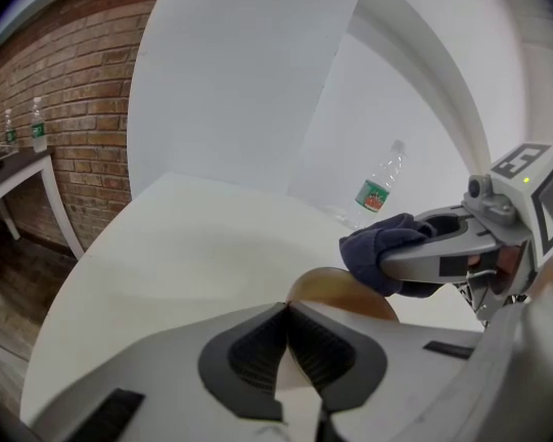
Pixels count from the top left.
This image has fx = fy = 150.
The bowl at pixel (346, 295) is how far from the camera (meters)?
Maybe 0.138 meters.

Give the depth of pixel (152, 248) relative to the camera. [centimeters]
I'd estimate 15.9 centimeters.

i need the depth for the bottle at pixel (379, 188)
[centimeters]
29.1 centimeters.

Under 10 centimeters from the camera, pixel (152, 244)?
no

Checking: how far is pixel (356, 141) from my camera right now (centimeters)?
40.1 centimeters, roughly.

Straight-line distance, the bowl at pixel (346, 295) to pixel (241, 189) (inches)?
Around 11.9 inches, point to point.

